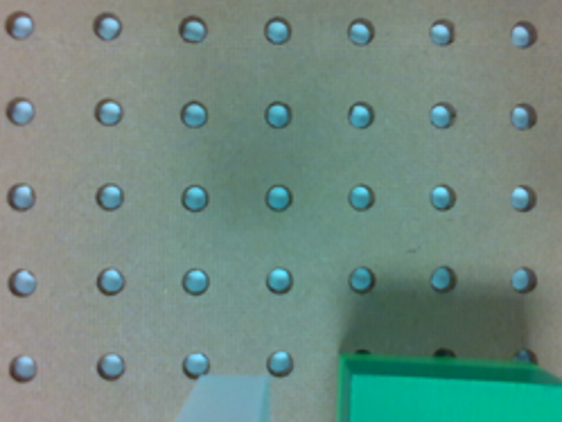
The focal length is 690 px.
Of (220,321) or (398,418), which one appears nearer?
(398,418)

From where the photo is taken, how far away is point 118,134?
20.6 cm

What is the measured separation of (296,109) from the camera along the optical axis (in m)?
0.208

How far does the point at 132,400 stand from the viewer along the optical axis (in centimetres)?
20.6

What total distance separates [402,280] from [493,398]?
0.146 feet

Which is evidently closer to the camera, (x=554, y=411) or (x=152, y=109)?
(x=554, y=411)

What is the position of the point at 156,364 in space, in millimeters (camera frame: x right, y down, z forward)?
(-37, 45, 207)

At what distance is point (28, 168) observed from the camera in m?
0.206

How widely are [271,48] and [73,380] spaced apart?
0.374 ft

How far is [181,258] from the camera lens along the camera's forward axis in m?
0.207

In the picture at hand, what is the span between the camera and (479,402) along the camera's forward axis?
17.8 centimetres

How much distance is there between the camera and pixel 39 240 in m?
0.206

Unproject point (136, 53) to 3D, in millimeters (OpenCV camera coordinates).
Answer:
(-42, -47, 207)

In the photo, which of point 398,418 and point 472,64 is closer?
point 398,418

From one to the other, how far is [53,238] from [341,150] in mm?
89

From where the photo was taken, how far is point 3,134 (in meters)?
0.206

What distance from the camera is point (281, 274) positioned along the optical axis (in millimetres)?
210

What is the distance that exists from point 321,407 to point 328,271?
4.1 cm

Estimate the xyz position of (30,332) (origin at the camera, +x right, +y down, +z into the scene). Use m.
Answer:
(-0.073, 0.036, 0.206)

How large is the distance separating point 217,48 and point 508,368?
0.126m

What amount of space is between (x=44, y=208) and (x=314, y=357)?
0.091 m
